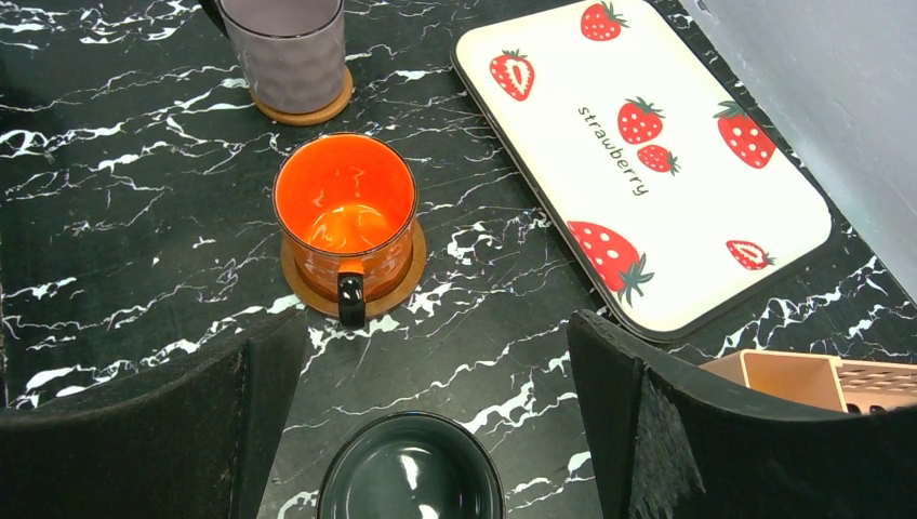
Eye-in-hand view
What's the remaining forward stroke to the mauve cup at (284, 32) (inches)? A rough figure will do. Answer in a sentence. The along-axis distance from the fingertips to the mauve cup at (284, 32) works out to 10 in.
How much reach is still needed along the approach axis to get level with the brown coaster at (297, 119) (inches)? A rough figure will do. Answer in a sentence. Measured along the approach axis, the fingertips are short of the brown coaster at (297, 119) by 11 in.
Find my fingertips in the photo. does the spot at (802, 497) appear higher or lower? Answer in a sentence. In the photo, the spot at (802, 497) appears lower than the fingertips.
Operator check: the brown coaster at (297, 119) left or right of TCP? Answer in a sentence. In this image, the brown coaster at (297, 119) sits on the gripper's left.
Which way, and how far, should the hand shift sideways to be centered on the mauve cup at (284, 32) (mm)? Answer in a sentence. The left/right displacement of the mauve cup at (284, 32) relative to the tool tip is 114 mm left.
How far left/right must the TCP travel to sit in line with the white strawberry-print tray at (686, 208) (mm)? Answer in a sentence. The lateral offset of the white strawberry-print tray at (686, 208) from the gripper fingertips is 221 mm right.
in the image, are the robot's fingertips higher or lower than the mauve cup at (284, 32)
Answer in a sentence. In the image, the robot's fingertips appear lower than the mauve cup at (284, 32).
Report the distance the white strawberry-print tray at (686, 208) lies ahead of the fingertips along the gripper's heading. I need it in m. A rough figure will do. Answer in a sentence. Only counting the approach direction, the white strawberry-print tray at (686, 208) is forward of the fingertip plane by 0.23 m.
